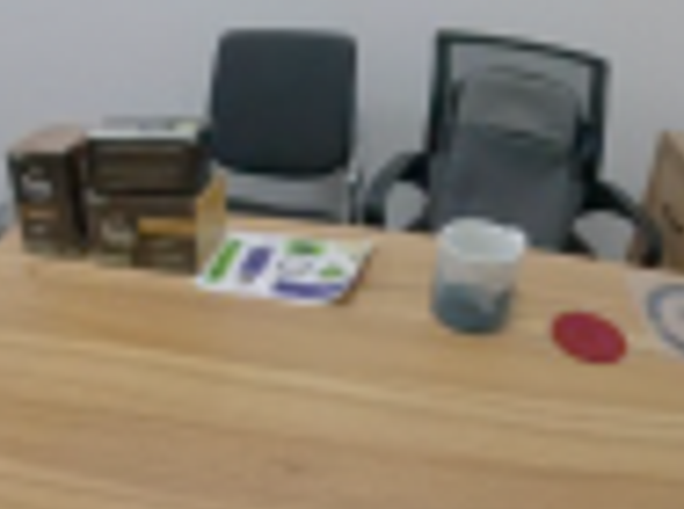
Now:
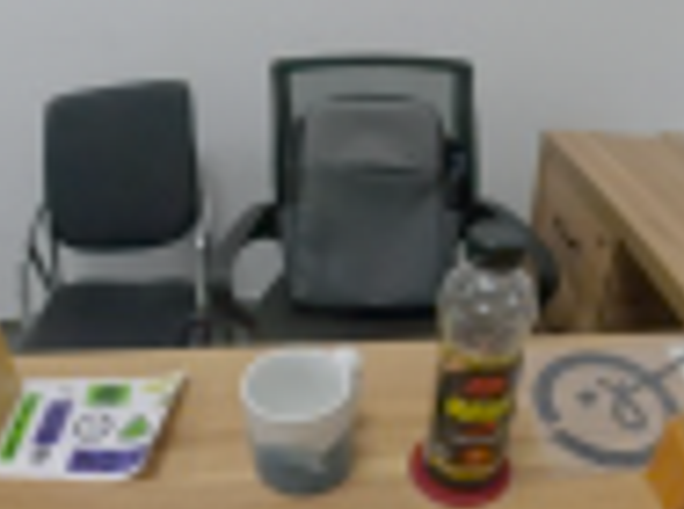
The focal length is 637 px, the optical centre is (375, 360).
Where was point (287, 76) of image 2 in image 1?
[448, 46]
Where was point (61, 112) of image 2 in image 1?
[234, 45]
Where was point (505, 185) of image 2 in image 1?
[624, 174]
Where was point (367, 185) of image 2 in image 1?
[510, 147]
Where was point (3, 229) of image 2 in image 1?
hidden
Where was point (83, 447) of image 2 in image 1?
[285, 278]
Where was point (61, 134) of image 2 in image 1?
[231, 64]
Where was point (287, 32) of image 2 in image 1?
[445, 10]
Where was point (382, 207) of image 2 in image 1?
[519, 168]
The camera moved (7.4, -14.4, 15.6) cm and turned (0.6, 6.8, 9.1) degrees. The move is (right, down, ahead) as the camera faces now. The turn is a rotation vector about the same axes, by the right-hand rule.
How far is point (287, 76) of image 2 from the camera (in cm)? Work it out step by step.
In image 1: (448, 46)
Lens distortion: too large to triangulate
Depth by eye ≈ 122.2 cm
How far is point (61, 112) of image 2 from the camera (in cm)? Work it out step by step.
In image 1: (234, 45)
Lens distortion: too large to triangulate
Depth by eye ≈ 128.8 cm
